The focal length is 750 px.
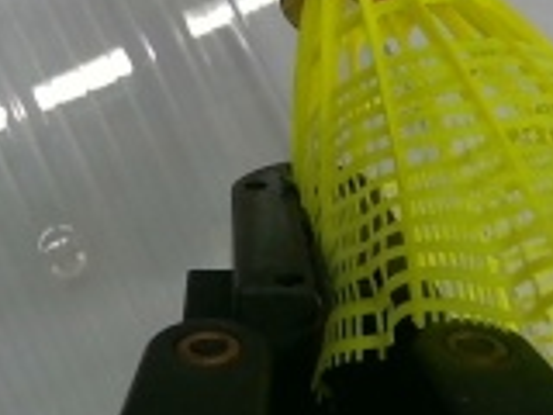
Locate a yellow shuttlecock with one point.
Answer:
(499, 167)

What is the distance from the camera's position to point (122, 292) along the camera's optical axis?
8.25 inches

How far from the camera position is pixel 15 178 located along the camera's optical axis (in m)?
0.209

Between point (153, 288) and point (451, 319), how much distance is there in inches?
5.50

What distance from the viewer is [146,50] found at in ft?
0.719

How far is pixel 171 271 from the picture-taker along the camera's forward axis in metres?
0.212

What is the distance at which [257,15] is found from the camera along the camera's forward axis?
0.740ft

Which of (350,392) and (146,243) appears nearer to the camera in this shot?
(350,392)

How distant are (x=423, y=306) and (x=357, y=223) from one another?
1.3 centimetres

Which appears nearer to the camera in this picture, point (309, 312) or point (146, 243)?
point (309, 312)

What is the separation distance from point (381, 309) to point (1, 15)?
0.174 meters

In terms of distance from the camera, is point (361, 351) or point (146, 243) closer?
point (361, 351)

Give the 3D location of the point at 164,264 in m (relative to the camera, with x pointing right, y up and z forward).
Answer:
(-0.032, -0.016, 0.212)

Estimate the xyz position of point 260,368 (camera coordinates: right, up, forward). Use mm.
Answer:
(-2, -15, 71)

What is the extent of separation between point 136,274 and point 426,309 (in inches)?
5.50

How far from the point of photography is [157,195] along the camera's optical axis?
21.4cm

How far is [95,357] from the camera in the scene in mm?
206

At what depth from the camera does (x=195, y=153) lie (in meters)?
0.217
